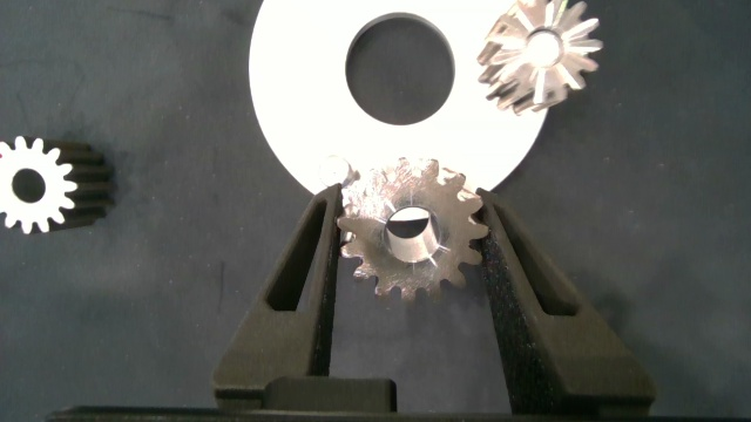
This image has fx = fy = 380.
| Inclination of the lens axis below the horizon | 85 degrees |
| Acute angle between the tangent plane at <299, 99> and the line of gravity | 88 degrees |
